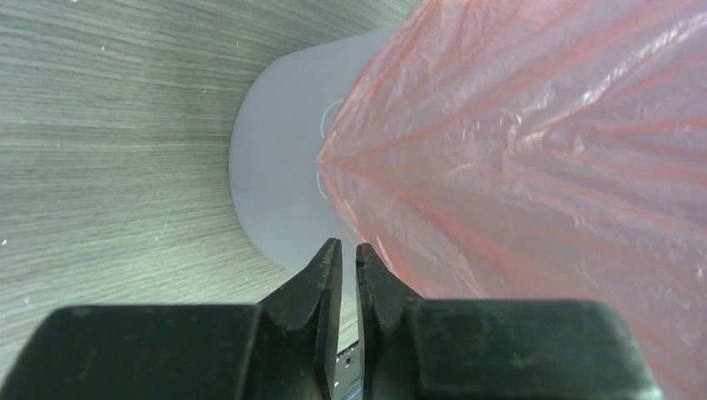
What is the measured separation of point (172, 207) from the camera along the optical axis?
22.3 centimetres

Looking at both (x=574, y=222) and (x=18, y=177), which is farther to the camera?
(x=18, y=177)

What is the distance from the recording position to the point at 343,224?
17.1cm

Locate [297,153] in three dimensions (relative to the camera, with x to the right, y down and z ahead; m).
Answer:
(-0.032, -0.028, 0.206)

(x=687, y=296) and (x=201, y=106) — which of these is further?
(x=201, y=106)

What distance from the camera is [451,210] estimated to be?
135 mm

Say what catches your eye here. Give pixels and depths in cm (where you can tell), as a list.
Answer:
- bin wall (278, 167): 21.7 cm
- film (517, 150)

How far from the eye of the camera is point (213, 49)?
0.231m

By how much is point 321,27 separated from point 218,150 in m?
0.146

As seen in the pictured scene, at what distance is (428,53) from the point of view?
0.515 ft

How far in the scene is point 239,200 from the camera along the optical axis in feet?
0.826

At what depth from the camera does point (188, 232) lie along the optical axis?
9.20 inches

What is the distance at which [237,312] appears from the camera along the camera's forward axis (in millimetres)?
34

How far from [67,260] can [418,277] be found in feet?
0.576

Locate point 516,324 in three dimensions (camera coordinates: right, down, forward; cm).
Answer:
(1.5, 1.1, 3.3)

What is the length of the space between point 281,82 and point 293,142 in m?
0.051

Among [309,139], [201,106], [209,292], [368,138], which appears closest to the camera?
[368,138]

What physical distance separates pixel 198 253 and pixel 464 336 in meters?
0.239
